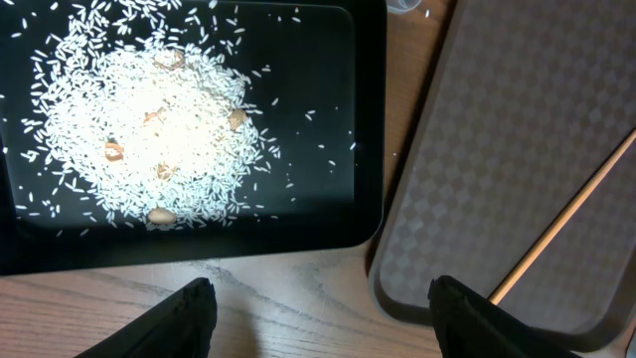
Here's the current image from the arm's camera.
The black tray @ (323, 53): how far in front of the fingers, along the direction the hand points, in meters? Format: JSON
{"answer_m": 0.191}
